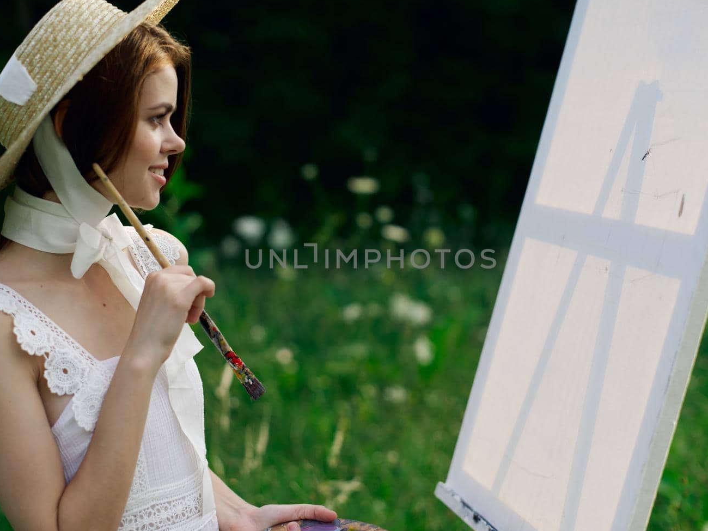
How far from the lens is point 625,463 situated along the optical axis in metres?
1.12

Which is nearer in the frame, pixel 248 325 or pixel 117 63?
pixel 117 63

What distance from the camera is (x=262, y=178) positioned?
5.55 metres

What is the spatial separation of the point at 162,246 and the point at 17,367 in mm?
425

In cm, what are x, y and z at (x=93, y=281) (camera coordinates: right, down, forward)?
(-39, 2, 125)

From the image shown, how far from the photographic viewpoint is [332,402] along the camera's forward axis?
9.59 feet

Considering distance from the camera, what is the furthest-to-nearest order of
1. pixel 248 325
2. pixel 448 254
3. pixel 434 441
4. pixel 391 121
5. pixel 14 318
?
1. pixel 391 121
2. pixel 448 254
3. pixel 248 325
4. pixel 434 441
5. pixel 14 318

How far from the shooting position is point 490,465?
149 cm

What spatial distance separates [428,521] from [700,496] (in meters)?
0.77

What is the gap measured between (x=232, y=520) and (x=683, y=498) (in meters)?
1.39

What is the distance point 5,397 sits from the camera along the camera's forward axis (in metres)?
1.04

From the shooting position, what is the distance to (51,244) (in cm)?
116

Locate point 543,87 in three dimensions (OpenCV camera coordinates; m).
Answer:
(1.33, -1.25, 5.75)

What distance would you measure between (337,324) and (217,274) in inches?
33.1

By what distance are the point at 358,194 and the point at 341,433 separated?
3.42 meters

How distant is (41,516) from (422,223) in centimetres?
388

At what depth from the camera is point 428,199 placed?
4.70 metres

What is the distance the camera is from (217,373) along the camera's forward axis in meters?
2.92

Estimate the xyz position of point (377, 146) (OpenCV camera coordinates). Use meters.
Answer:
(0.15, -0.79, 5.49)

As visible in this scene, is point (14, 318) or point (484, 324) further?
point (484, 324)

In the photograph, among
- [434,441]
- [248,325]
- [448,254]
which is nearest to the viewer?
[434,441]

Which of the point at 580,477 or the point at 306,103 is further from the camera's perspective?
the point at 306,103

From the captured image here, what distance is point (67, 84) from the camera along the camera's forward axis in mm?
1063
